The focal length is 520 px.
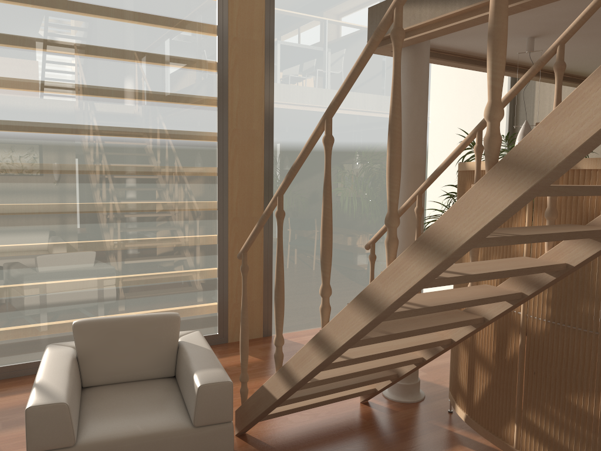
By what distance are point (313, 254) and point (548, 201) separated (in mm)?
3104

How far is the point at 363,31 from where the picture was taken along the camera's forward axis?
532cm

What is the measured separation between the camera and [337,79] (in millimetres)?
5209

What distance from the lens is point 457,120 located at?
6118 mm

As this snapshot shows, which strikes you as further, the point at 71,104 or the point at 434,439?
the point at 71,104

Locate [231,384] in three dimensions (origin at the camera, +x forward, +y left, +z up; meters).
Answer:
(2.46, 0.33, -0.75)

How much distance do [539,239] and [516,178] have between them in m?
0.52

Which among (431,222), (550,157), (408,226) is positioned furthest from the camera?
(431,222)

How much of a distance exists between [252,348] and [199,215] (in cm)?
129

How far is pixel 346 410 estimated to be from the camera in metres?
3.46

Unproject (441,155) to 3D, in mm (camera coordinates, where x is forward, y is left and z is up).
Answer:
(6035, -1637, 806)

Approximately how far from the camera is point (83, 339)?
282 centimetres

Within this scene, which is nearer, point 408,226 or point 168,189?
point 408,226

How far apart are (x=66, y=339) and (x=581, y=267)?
365 cm

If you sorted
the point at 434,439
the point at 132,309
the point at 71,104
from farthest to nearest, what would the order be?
1. the point at 132,309
2. the point at 71,104
3. the point at 434,439

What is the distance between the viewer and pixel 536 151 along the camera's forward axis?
4.36 feet

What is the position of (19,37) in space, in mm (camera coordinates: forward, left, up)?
(3767, 2037, 1357)

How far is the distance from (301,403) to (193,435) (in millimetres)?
916

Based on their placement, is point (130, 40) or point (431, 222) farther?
point (431, 222)

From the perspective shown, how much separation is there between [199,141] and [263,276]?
4.57ft

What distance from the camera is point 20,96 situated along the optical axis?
12.5 feet

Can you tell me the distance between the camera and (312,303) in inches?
208

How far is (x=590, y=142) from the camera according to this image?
1.23 meters
